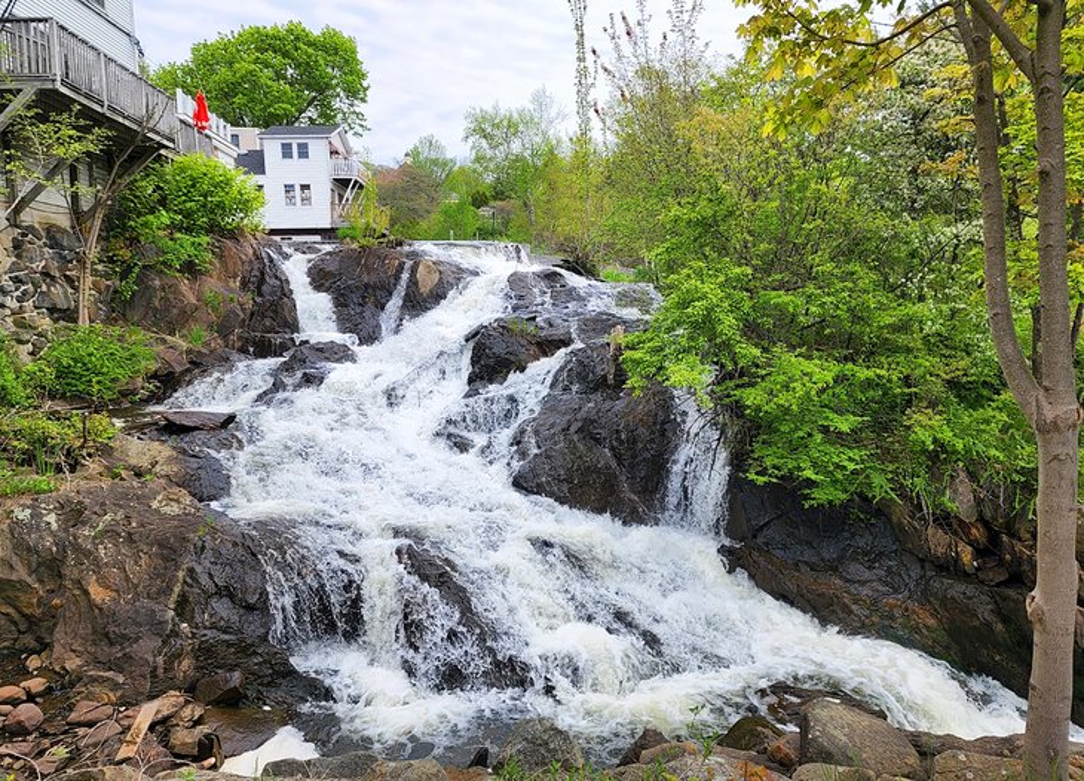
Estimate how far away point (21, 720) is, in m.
5.367
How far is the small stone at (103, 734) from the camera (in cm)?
534.0
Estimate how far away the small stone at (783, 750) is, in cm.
498.4
